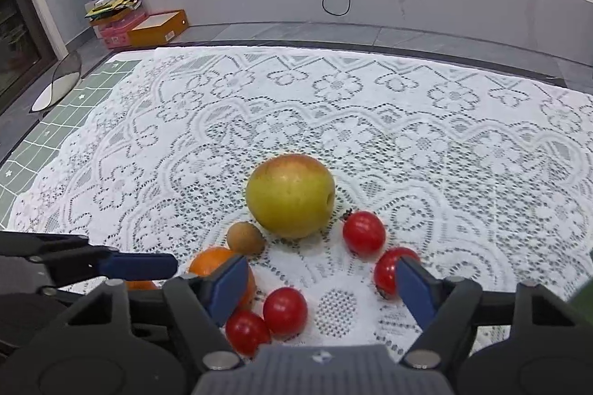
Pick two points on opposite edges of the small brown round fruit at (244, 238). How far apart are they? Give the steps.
Actual size ≈ 2.9 cm
Opposite edges: (226, 238), (264, 238)
Size in pixels = 264 - 226 = 38 px
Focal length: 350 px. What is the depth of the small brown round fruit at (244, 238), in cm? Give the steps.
Depth = focal length · actual size / size in pixels = 350 · 2.9 / 38 = 26.7 cm
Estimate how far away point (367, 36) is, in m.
1.378
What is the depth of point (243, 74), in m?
0.453
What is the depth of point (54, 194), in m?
0.333
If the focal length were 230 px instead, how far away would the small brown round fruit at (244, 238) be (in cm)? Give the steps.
Depth = focal length · actual size / size in pixels = 230 · 2.9 / 38 = 17.6 cm
